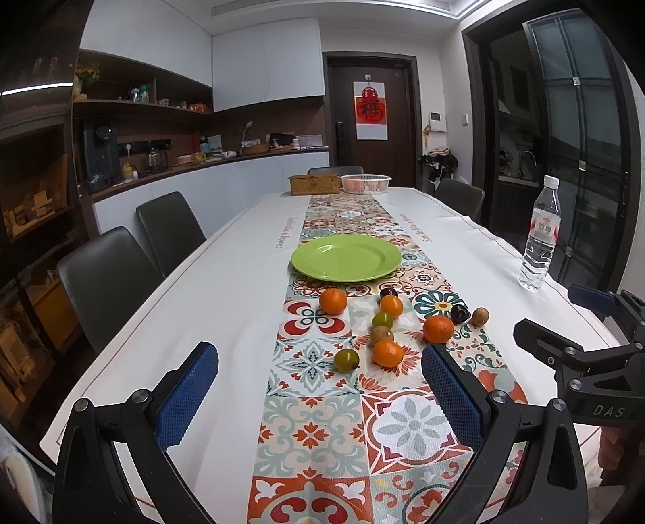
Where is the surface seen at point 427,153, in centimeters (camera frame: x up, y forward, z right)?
(121.1, 212.5, 108.8)

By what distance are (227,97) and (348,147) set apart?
4.288ft

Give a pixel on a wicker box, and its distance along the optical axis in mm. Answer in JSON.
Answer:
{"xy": [314, 184], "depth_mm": 1173}

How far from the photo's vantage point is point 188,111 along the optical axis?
4.766 ft

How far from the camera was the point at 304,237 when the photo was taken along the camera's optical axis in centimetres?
64.2

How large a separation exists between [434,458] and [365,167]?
2610mm

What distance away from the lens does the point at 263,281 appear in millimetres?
450

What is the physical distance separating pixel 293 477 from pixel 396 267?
0.359 metres

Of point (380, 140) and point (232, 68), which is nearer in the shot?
point (232, 68)

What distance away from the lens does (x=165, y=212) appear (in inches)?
39.26

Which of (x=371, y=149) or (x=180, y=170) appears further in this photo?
(x=371, y=149)

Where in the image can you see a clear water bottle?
[540, 233]

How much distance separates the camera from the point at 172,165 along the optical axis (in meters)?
1.614

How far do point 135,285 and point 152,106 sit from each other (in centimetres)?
125.1

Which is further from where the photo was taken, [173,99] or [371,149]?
[371,149]

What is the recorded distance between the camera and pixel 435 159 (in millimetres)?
1948

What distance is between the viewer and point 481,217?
183.1cm

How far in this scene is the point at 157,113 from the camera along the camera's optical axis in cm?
120.9

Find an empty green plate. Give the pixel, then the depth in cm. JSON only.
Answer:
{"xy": [346, 257], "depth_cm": 50.5}

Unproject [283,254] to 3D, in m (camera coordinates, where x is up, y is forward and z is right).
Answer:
(0.044, 0.555, -0.081)
